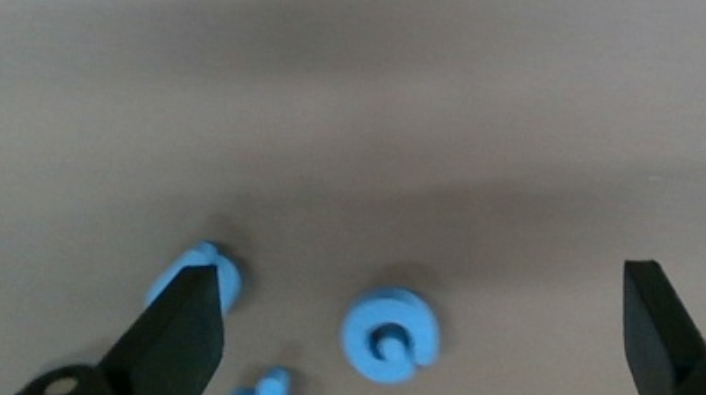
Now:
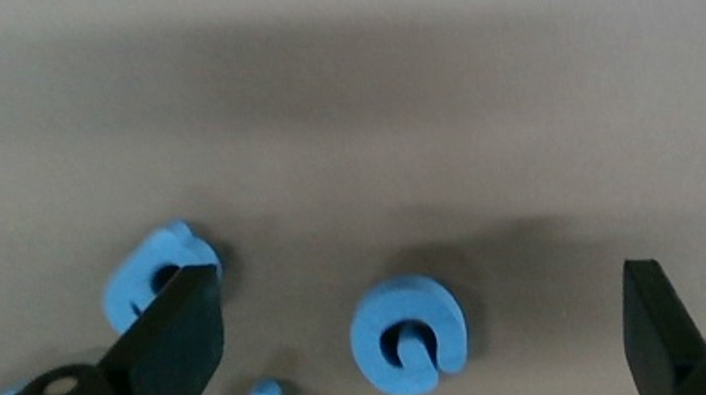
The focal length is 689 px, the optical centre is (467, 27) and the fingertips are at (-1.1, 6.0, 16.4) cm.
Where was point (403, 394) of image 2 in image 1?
[386, 380]
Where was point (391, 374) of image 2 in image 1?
[376, 365]
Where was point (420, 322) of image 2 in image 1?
[399, 326]
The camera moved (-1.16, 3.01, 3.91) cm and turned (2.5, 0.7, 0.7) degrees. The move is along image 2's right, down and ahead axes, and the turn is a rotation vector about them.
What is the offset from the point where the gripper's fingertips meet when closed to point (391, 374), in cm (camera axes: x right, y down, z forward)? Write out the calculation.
Same point in image 1: (376, 365)
Lens distortion: small
With the camera's turn undone = (376, 365) rotated by (-2.5, -0.7, -0.7) degrees = (370, 405)
Shift in y = 405 - 374 = 31 px
Pixels from centre = 405 - 27 = 378 px
Depth = (focal length * move down - pixels from centre * move ahead) / shift = (689 * 3.01 - 378 * 3.91) / 31 = (2073.89 - 1477.98) / 31 = 595.91 / 31 = 19.2 cm
Right of the camera = (x - centre x) * depth / focal length = (391 - 467) * 19.2 / 689 = -2.1 cm
Down from the camera = (y - centre y) * depth / focal length = (374 - 27) * 19.2 / 689 = 9.7 cm
From the fingertips = (right, down, depth) - fingertips = (-2.1, 9.7, 19.2) - (-1.1, 6.0, 16.4) = (-1.0, 3.7, 2.8) cm
Between the fingers? no
